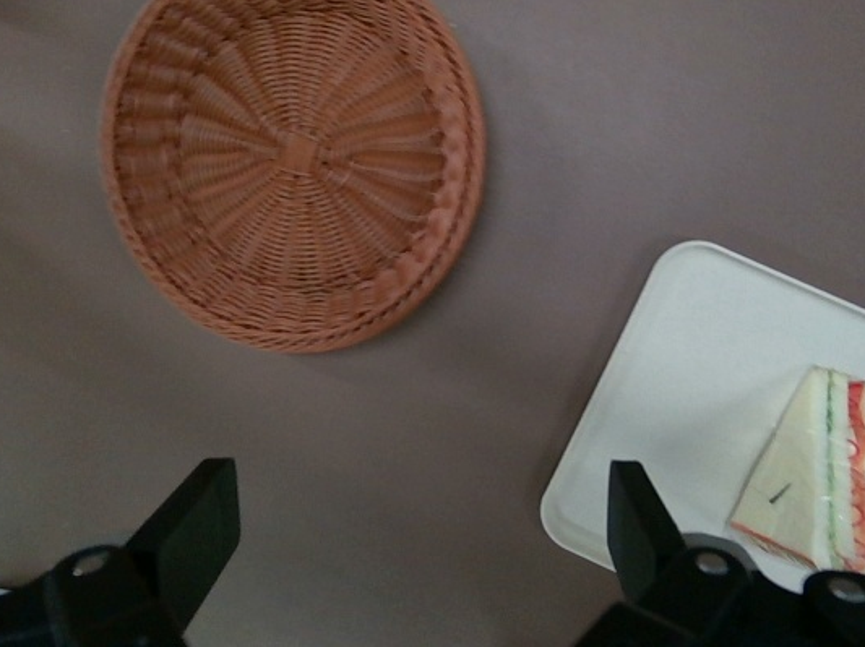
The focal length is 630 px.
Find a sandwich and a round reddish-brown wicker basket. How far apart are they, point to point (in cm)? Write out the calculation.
Sandwich: at (815, 471), depth ≈ 41.8 cm
Round reddish-brown wicker basket: at (296, 141), depth ≈ 48.7 cm
Difference across the image ≈ 43.4 cm
Depth difference = 48.7 - 41.8 = 6.9 cm
Straight-line distance = √(difference across the image² + depth difference²) = √(43.4² + 6.9²) = 43.9 cm
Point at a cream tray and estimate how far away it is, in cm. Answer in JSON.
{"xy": [714, 357], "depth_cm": 47.1}
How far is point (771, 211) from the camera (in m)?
0.458
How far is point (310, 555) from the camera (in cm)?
53.7
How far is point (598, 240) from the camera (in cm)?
47.7
